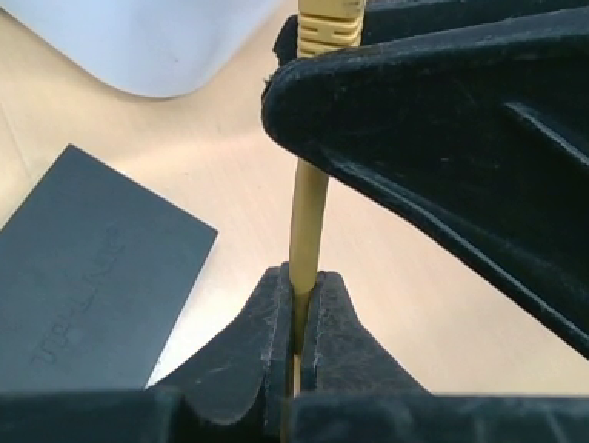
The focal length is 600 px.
Operator: Is pixel (x=8, y=259) more in the foreground than pixel (x=463, y=266)?
A: No
B: Yes
Robot: B
Operator: Is pixel (x=526, y=188) more in the foreground than pixel (x=468, y=306)?
A: No
B: Yes
Robot: B
Operator: Is pixel (x=554, y=206) more in the foreground than pixel (x=196, y=174)?
A: No
B: Yes
Robot: B
Operator: Checking: how far is pixel (x=8, y=259) from pixel (x=196, y=174)?
A: 38cm
B: 14cm
C: 23cm
Robot: B
Operator: Find the depth of pixel (x=131, y=143).
A: 39cm
B: 59cm
Robot: A
